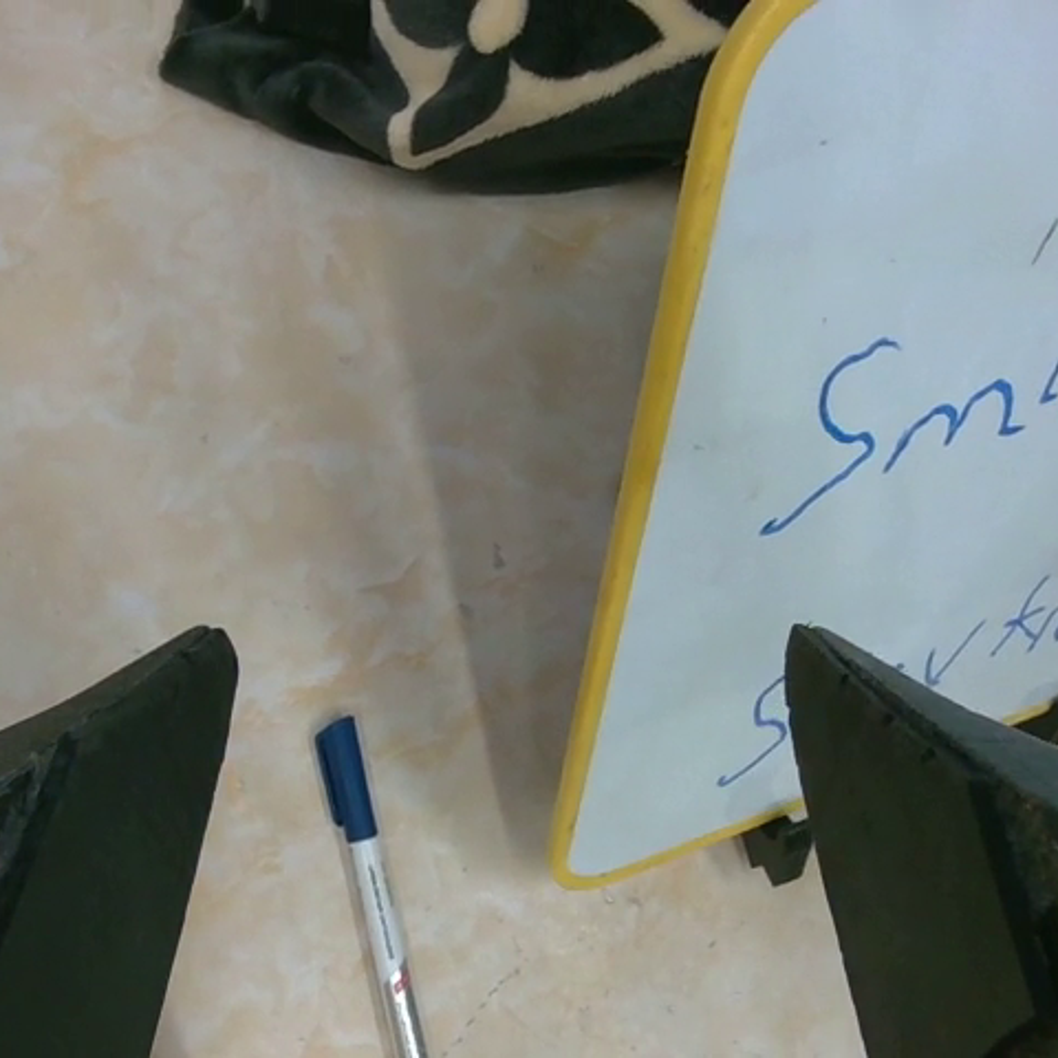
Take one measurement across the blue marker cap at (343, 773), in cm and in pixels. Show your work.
True size ~ 4.1 cm
Opposite edges: (334, 721), (356, 840)
Apparent size = sqrt((356 - 334)**2 + (840 - 721)**2) = 121 px
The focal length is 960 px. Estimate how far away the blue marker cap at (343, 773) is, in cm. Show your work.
Depth = focal length * true size / apparent size = 960 * 4.1 / 121 = 32.5 cm
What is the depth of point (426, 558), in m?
0.366
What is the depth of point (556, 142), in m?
0.378
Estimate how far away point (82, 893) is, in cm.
9.8
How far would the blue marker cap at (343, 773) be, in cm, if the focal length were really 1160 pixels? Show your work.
Depth = focal length * true size / apparent size = 1160 * 4.1 / 121 = 39.3 cm
